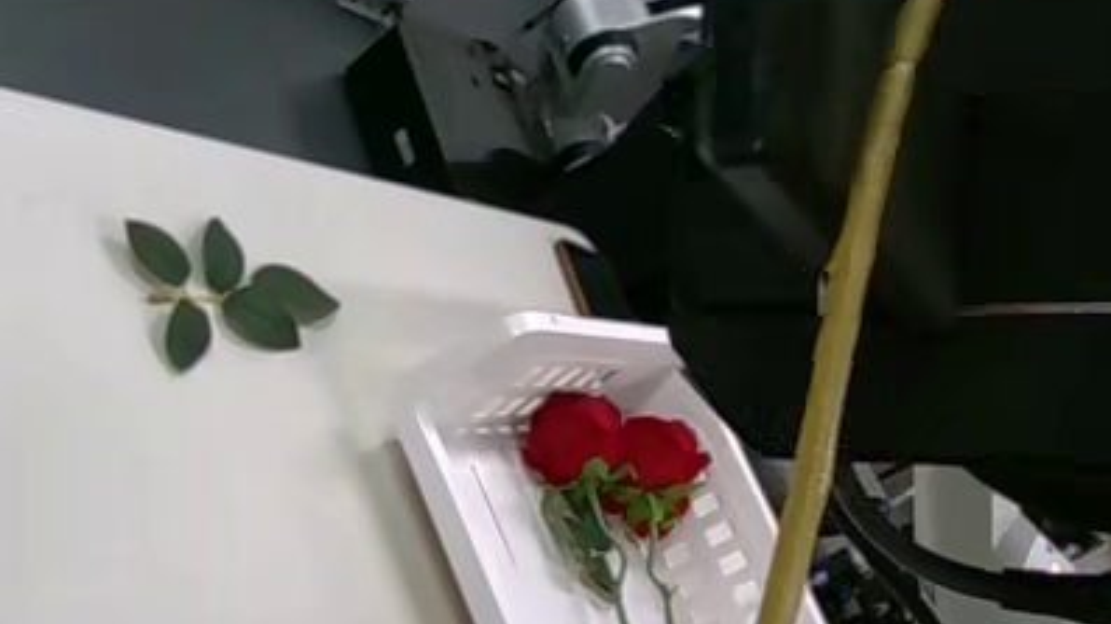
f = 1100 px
1. With the gripper opened to 12 centimeters, will the red rose at (561,437) fit between the fingers? Write 1 for yes and 0 for no.
1
2. Estimate depth: the red rose at (561,437). Use cm.
About 78.2 centimeters.
